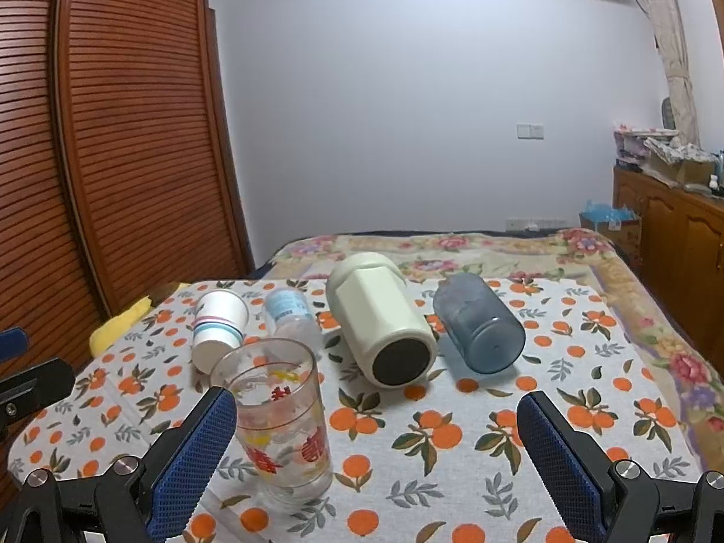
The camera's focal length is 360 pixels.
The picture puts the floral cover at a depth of 1.347m.
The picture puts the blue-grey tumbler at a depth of 0.311m.
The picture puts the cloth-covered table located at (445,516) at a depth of 0.201m.
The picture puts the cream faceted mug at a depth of 0.308m.
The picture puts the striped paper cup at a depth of 0.351m.
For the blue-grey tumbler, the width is 0.062m.
